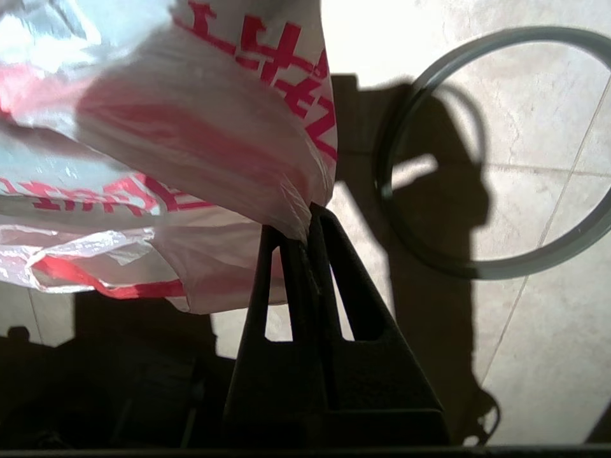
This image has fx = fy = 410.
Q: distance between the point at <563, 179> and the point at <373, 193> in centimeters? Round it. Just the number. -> 19
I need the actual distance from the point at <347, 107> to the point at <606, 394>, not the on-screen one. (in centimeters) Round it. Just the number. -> 52
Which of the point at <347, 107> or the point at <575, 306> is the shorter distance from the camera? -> point at <347, 107>
